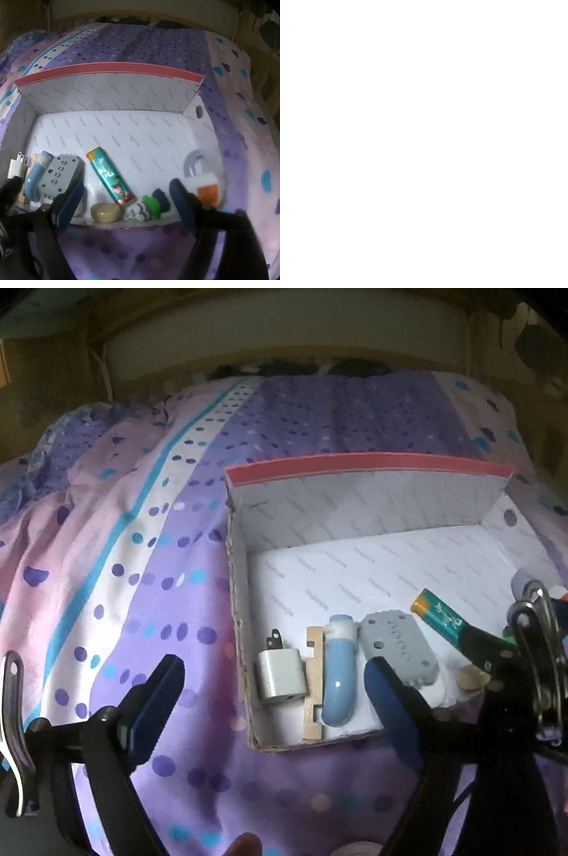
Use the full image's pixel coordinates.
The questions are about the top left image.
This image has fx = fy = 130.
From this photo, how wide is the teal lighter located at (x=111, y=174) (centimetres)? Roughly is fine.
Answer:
2
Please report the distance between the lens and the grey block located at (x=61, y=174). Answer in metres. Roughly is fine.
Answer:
0.14
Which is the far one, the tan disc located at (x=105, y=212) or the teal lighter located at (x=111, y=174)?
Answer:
teal lighter
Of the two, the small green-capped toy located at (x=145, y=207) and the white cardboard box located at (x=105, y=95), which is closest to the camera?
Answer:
small green-capped toy
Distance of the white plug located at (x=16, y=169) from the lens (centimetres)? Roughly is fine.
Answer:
13
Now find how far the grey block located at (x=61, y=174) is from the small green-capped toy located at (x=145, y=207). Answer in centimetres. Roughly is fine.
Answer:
10
